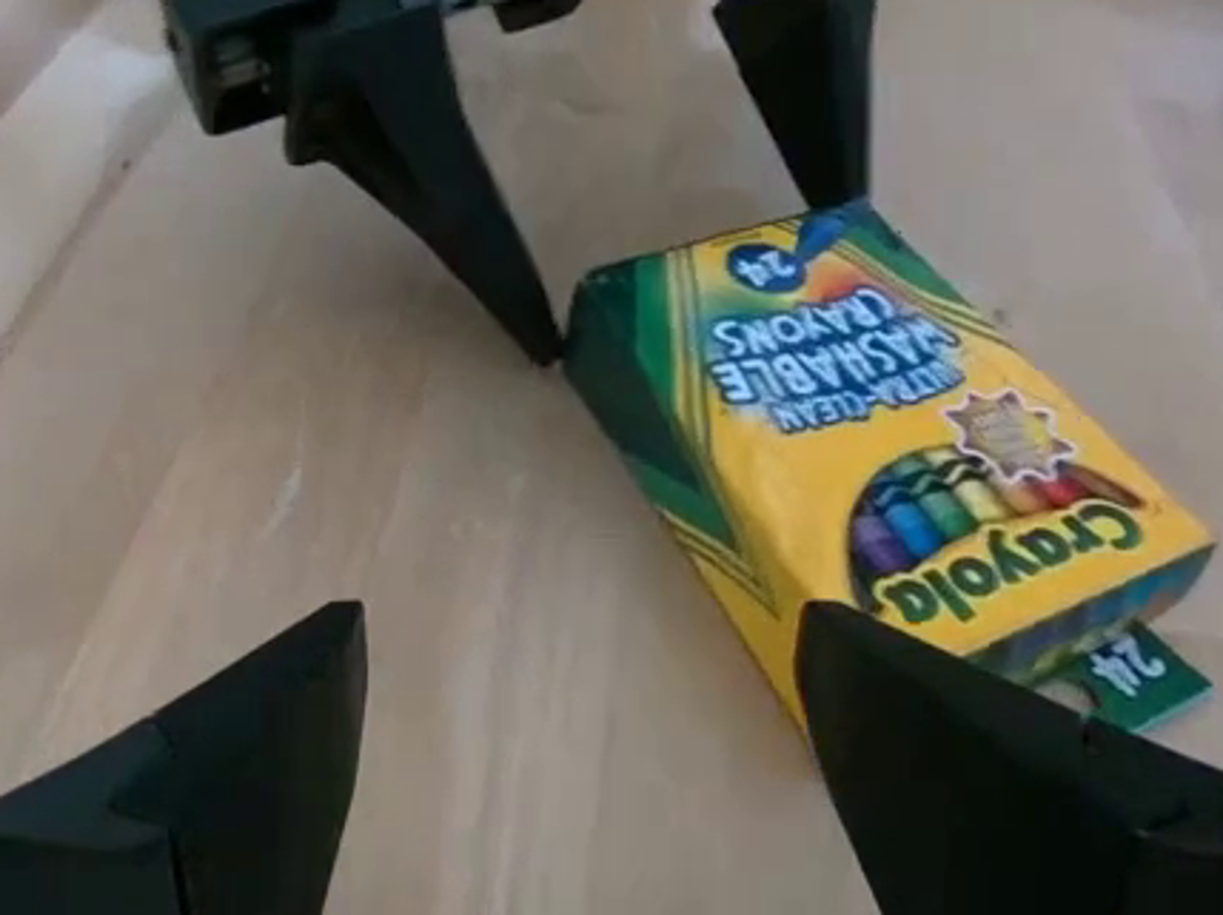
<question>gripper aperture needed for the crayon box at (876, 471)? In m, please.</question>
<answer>0.074</answer>
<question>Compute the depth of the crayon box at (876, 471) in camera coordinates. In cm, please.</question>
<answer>15.4</answer>
